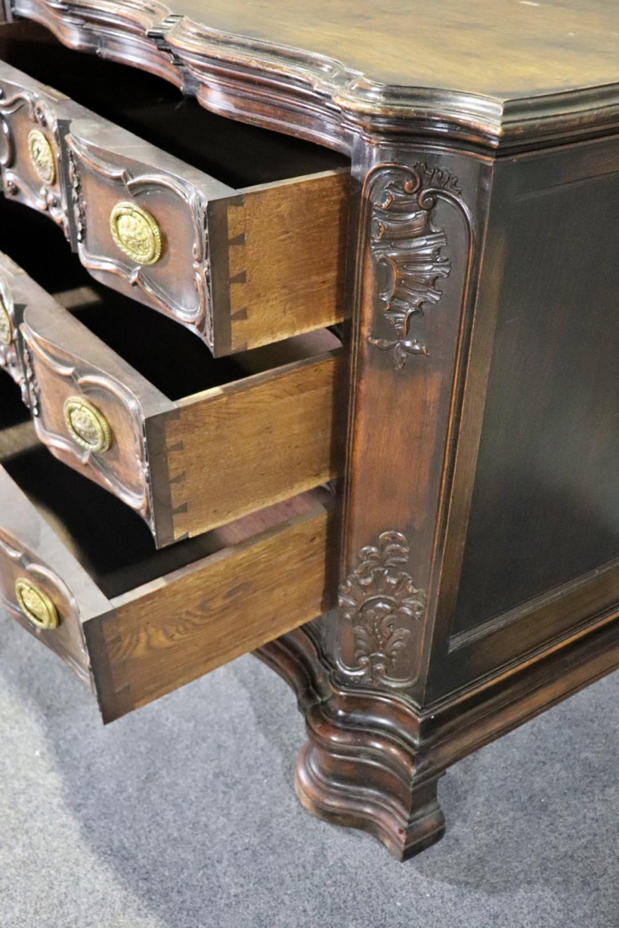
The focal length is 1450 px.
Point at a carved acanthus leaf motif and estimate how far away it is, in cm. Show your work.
Location: (407, 248)
Opposite edges: (402, 366), (413, 164)
Size in pixels = sqrt((413 - 402)^2 + (366 - 164)^2) = 202 px
Physical size ≈ 18.1 cm
Depth = focal length * physical size / size in pixels = 1450 * 18.1 / 202 = 129.9 cm
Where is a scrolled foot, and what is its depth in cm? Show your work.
Location: (368, 786)
Opposite edges: (306, 743), (438, 838)
Size in pixels = sqrt((438 - 306)^2 + (838 - 743)^2) = 163 px
Physical size ≈ 18.0 cm
Depth = focal length * physical size / size in pixels = 1450 * 18.0 / 163 = 160.1 cm
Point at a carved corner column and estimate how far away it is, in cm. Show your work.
Location: (391, 494)
Opposite edges: (363, 828), (424, 149)
Size in pixels = sqrt((424 - 363)^2 + (828 - 149)^2) = 682 px
Physical size ≈ 67.7 cm
Depth = focal length * physical size / size in pixels = 1450 * 67.7 / 682 = 143.9 cm
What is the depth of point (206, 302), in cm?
129.1
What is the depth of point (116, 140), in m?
1.333
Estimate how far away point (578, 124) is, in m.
1.230
